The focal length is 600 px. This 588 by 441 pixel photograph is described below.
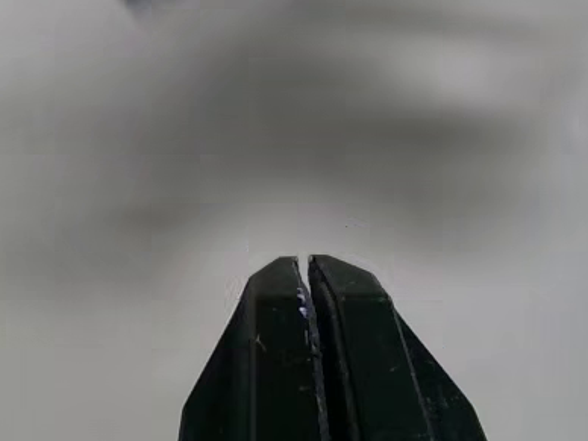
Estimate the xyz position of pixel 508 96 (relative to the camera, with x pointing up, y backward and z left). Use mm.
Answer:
(44, -217, -75)

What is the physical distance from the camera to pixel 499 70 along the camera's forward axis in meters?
0.22

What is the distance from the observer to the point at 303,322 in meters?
0.07

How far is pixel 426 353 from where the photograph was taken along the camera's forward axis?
0.233 ft

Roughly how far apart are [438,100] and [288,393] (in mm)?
166

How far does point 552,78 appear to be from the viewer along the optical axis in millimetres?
226

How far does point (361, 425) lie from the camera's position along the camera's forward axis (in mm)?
61

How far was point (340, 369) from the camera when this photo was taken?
0.07 meters

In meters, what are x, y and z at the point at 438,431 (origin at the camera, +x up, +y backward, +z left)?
(-0.022, -0.063, -0.015)

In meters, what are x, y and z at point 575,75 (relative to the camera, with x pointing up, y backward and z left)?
(0.054, -0.229, -0.103)

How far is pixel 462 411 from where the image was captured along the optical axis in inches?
2.59

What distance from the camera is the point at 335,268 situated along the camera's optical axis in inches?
3.30

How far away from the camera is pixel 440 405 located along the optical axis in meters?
0.07
